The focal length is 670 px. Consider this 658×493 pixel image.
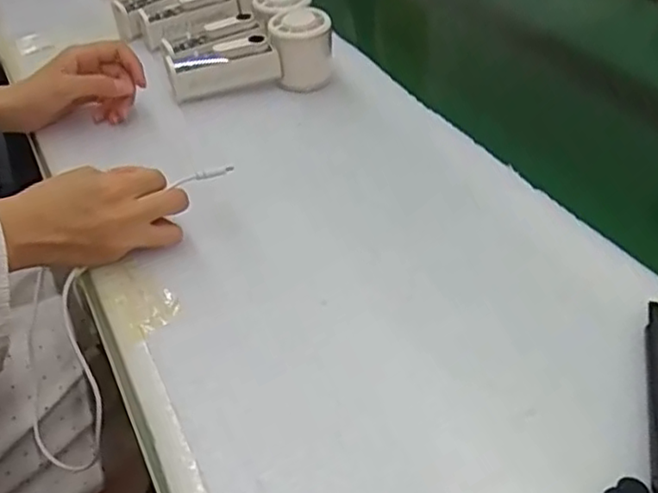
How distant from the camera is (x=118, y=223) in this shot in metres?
0.430

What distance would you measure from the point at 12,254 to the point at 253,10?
1.177ft

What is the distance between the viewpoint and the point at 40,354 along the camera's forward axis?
0.548 metres

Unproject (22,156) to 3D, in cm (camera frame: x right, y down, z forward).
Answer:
(-27.1, -8.0, 58.7)

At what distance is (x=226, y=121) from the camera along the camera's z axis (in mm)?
636

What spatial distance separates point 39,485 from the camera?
57.3 centimetres

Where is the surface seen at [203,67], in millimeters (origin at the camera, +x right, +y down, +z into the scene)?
(-112, -159, 598)

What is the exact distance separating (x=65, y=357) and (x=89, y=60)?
0.250 meters

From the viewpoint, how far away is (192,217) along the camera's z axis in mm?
486

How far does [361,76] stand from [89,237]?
32.4 cm

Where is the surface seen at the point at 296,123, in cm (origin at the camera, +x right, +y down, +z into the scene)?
(-3.2, -11.7, 64.5)

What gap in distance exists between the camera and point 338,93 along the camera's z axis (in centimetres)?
64.8

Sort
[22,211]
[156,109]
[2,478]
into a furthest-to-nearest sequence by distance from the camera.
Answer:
[156,109]
[2,478]
[22,211]

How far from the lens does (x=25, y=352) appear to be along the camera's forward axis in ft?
1.783

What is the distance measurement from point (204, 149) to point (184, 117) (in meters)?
0.034

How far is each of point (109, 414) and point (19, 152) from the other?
0.797 ft

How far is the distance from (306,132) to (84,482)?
38.1 centimetres

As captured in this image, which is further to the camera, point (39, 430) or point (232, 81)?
point (232, 81)

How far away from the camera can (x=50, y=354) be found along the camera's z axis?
1.806ft

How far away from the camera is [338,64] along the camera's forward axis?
650 mm

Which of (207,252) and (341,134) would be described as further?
(341,134)

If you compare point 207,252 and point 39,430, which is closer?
point 207,252

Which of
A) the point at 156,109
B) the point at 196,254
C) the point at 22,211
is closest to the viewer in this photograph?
the point at 22,211
